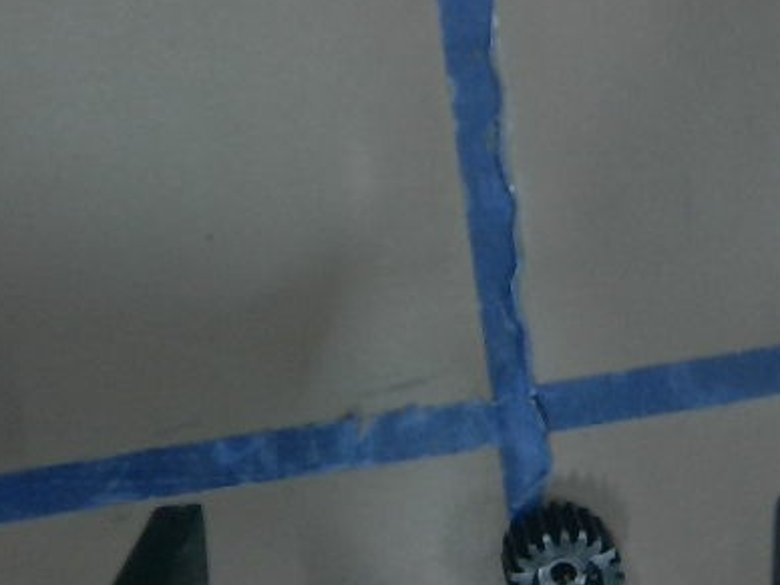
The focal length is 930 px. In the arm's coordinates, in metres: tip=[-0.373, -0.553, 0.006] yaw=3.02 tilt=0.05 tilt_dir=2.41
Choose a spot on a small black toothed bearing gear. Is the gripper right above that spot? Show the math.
Small black toothed bearing gear: at (563, 575)
Going straight down, the gripper lands at: (473, 473)
Error right in the picture ≈ 0.017 m
Error up in the picture ≈ -0.020 m
Picture right, in the arm's axes = (cos(yaw), sin(yaw)) = (cos(3.02), sin(3.02)) = (-0.993, 0.121)
Picture up, in the arm's axes = (-sin(yaw), cos(yaw)) = (-0.121, -0.993)
Move = error right × picture right + error up × picture up = 0.017 × (-0.993, 0.121) + (-0.020) × (-0.121, -0.993) = (-0.014, 0.022) m
New position = tip + move = (-0.373, -0.553) + (-0.014, 0.022) = (-0.387, -0.531) m
Distance to move = √((-0.014)² + 0.022²) = 0.026 m
Lined up (within 0.02 m)? 0.026 ≥ 0.02, so no
